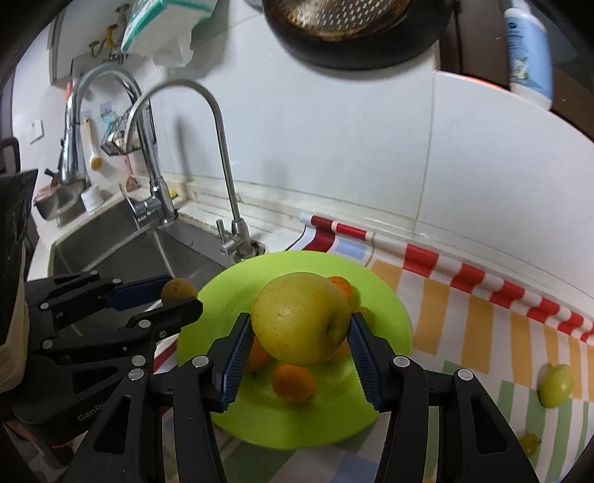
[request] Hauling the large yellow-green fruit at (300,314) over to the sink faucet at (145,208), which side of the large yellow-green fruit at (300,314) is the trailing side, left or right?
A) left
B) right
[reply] B
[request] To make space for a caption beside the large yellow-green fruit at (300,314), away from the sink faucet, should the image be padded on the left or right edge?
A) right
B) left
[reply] A
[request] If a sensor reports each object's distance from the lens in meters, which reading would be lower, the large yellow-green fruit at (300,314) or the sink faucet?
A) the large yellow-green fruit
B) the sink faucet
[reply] A
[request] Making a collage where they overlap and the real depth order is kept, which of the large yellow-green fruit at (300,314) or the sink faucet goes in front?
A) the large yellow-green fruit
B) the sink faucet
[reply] A
